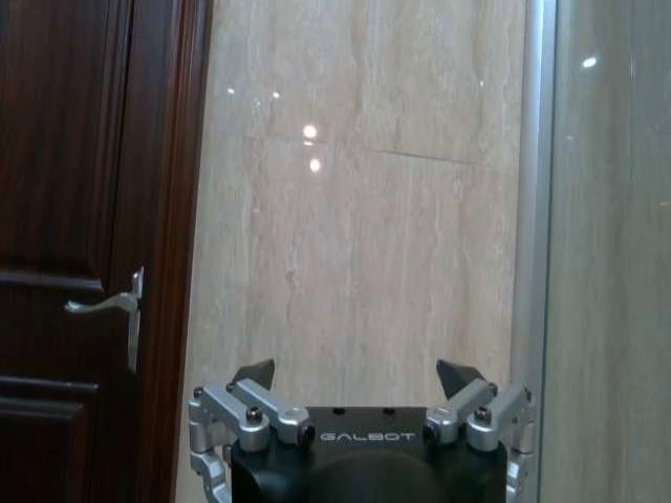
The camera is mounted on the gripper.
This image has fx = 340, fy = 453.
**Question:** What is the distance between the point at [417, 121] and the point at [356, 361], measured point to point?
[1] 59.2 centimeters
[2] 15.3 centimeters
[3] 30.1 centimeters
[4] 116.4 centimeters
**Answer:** [3] 30.1 centimeters

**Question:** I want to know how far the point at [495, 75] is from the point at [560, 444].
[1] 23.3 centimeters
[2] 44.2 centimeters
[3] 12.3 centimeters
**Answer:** [2] 44.2 centimeters

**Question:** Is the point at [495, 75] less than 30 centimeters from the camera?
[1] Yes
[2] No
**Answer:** [2] No

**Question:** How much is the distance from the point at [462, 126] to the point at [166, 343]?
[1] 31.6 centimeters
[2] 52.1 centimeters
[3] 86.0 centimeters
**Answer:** [2] 52.1 centimeters

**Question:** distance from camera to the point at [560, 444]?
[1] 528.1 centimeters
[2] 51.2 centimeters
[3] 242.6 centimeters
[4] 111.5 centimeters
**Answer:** [2] 51.2 centimeters

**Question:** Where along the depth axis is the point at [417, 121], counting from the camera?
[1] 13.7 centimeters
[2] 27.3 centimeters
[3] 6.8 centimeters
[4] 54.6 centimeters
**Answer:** [4] 54.6 centimeters

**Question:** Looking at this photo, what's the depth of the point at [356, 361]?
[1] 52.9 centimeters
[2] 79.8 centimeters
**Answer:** [1] 52.9 centimeters

